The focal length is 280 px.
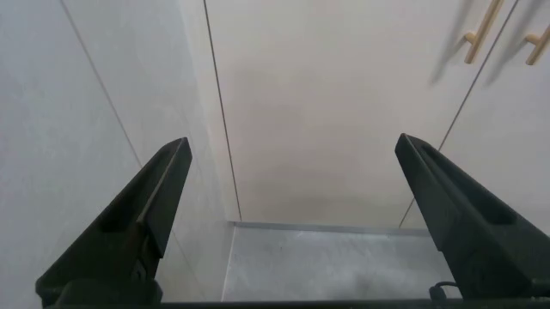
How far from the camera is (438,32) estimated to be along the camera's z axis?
0.362 metres

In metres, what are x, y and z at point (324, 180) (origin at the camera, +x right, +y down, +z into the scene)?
(0.104, 0.048, 0.588)

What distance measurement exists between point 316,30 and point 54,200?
0.332 metres

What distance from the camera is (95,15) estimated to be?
0.625 ft

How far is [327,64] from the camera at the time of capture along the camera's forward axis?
0.400m

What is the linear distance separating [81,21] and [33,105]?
0.215ft

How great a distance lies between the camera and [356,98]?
17.36 inches

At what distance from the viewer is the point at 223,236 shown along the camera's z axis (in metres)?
0.655

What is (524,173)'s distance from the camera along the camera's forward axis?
0.575 meters

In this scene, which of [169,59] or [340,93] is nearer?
[169,59]

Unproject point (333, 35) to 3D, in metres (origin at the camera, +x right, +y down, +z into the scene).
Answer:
(0.078, -0.161, 0.368)

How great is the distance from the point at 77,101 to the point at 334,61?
12.58 inches

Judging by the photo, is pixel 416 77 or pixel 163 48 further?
pixel 416 77

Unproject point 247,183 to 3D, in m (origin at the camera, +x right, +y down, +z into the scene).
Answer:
(-0.057, 0.055, 0.605)

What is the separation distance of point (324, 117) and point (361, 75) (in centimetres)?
9.0

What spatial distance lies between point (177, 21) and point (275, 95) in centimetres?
17.5

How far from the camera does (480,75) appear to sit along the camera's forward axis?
41.4cm

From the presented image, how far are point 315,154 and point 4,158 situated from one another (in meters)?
0.448

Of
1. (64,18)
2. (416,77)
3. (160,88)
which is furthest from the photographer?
(416,77)

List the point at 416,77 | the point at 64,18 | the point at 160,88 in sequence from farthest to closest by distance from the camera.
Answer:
the point at 416,77, the point at 160,88, the point at 64,18

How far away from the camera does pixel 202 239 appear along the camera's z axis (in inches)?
19.38

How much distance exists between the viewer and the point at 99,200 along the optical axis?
207 mm
